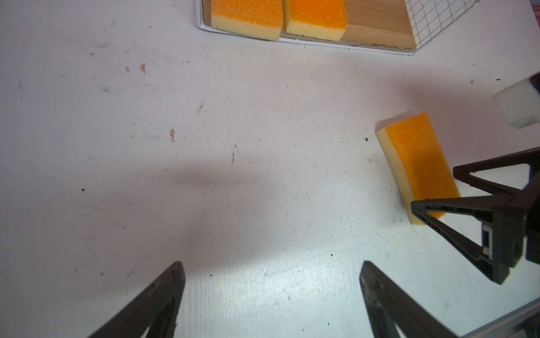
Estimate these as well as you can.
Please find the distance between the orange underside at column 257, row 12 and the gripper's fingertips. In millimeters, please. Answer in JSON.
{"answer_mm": 208}
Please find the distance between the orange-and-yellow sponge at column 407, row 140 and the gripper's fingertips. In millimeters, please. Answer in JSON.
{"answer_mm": 226}
